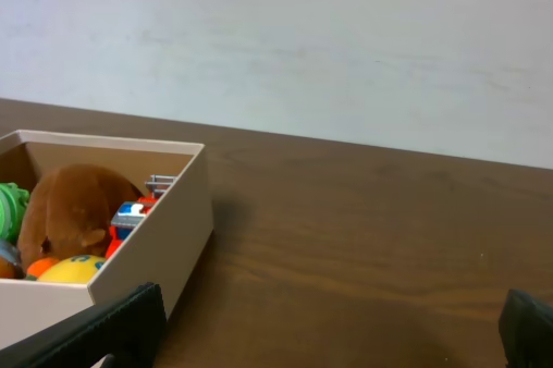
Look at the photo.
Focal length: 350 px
[request] What's the range from the camera to the brown plush toy at column 82, row 192? Answer in centimeters. Round it. Tell me briefly.
[reply] 29 centimeters from the camera.
[request] What distance along the pointing axis separates the jaws from the green toy at column 4, row 198? Answer in centimeters. Round it. Tell me briefly.
[reply] About 17 centimeters along the axis.
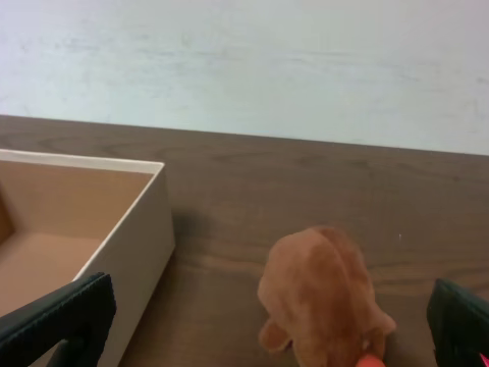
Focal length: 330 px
[request] What's the range from the camera to the brown plush toy at column 328, row 319? Answer in centimeters. Round it. Tell me briefly.
[reply] 21 centimeters from the camera.
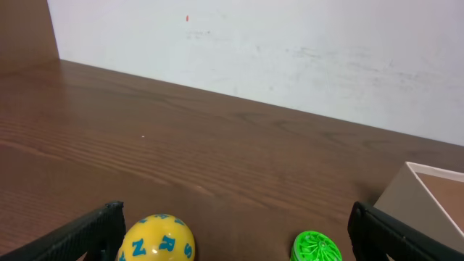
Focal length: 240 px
[request] What's the range from the camera to the green disc at column 315, row 249? Answer in centimeters. Round it. Tell me briefly.
[reply] 24 centimeters from the camera.
